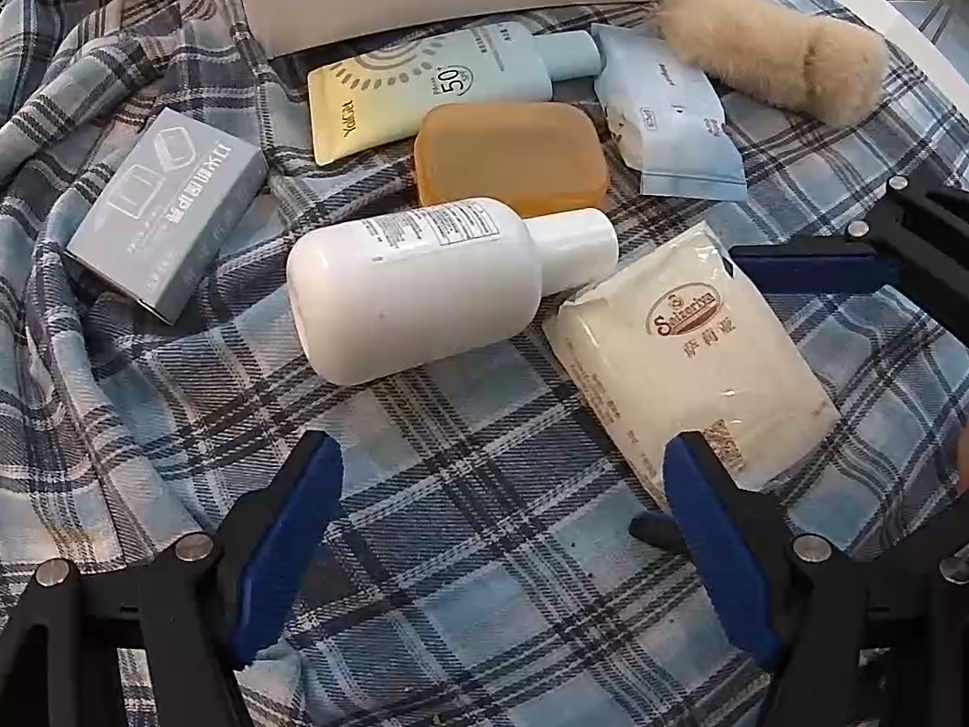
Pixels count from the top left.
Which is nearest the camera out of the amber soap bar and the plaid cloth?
plaid cloth
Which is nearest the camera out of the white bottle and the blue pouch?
white bottle
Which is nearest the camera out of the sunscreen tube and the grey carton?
grey carton
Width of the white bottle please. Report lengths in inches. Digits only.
1.4
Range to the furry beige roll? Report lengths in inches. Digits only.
7.1
